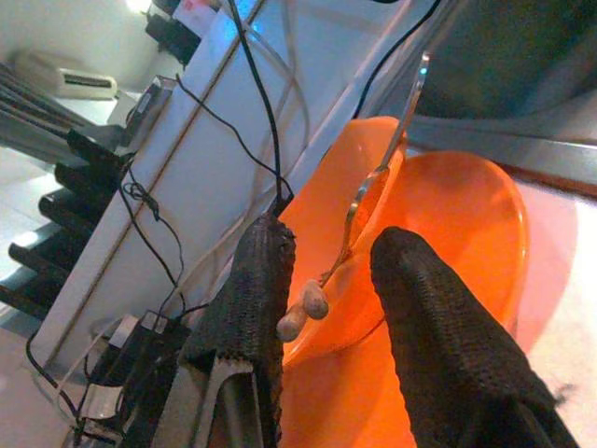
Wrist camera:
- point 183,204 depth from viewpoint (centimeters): 56.2
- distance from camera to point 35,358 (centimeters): 61.0
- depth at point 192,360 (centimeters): 6.1
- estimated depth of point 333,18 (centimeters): 49.6
